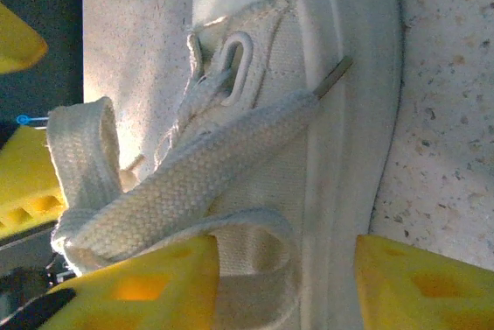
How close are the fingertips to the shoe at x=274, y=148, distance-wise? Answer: 3.0 cm
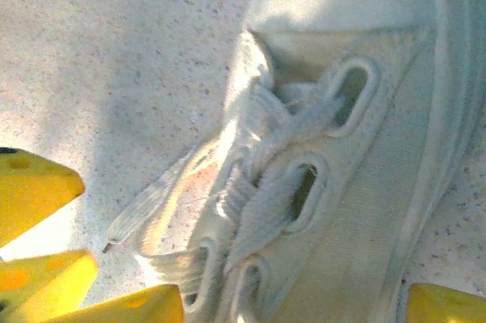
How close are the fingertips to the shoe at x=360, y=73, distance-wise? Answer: 6.6 cm
